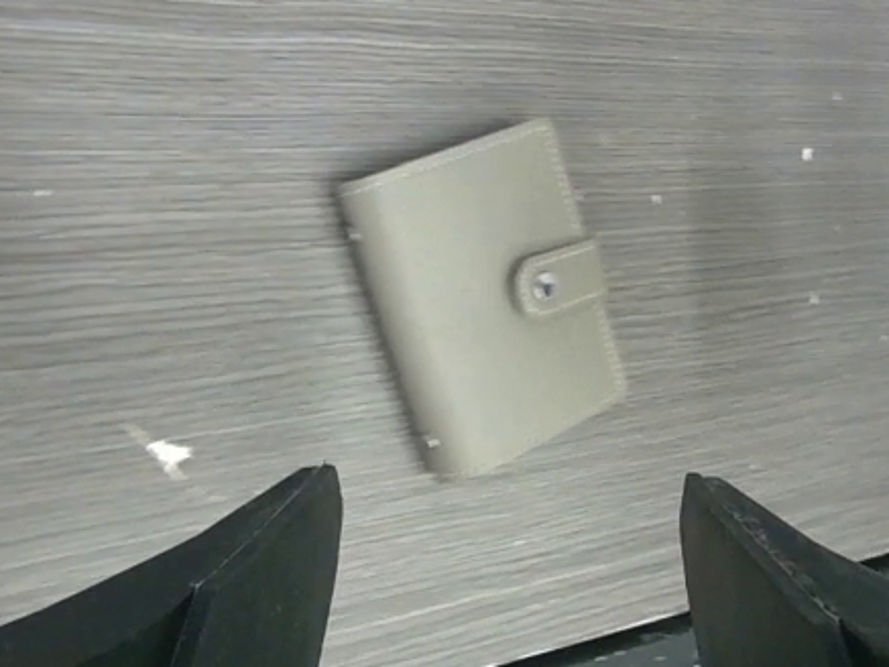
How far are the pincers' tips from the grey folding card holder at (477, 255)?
0.15 metres
